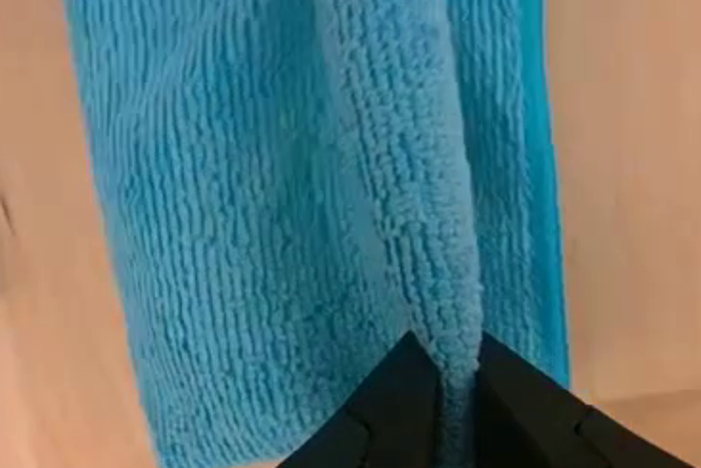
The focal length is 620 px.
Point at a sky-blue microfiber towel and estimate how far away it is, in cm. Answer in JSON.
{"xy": [267, 202], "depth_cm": 13.1}
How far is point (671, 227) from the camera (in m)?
0.139
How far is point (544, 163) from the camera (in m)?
0.130
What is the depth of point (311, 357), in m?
0.134
